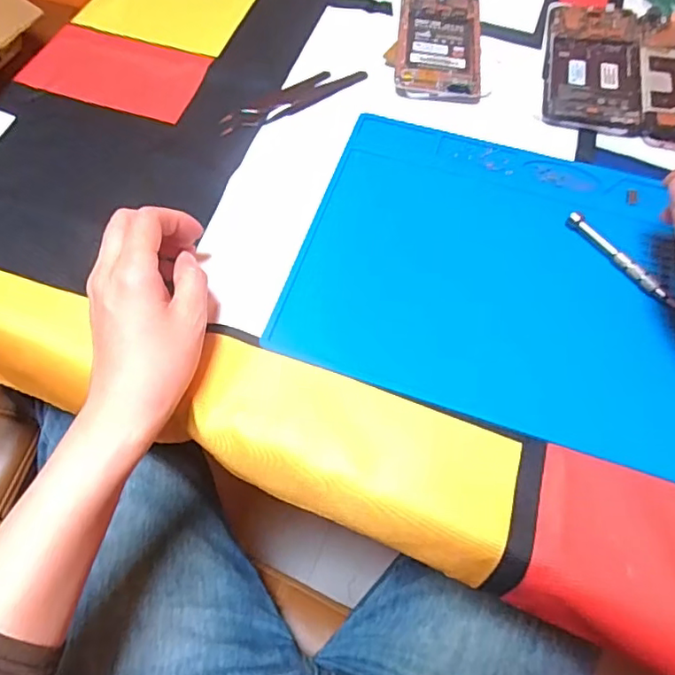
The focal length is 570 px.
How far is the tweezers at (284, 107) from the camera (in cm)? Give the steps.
Opposite edges: (221, 134), (365, 71)
True size parallel to the image plane ≈ 12.9 cm
Size in pixels = sqrt((365 - 221)^2 + (134 - 71)^2) = 157 px
Depth = focal length * true size / size in pixels = 570 * 12.9 / 157 = 46.8 cm
